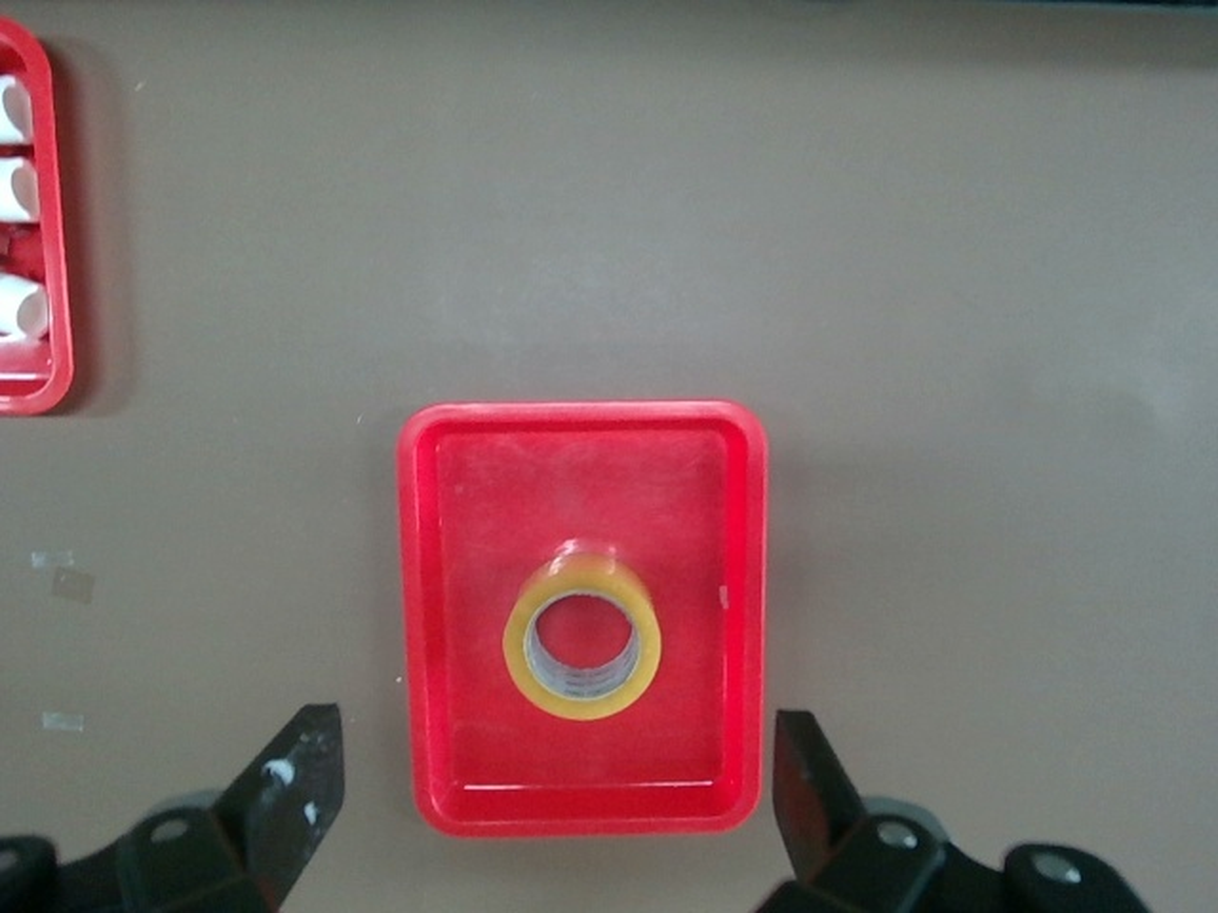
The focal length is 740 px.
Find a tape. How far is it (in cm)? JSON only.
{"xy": [573, 693], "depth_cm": 53.8}
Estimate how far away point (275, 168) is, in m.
0.528
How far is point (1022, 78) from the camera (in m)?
0.527
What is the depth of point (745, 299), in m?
0.543
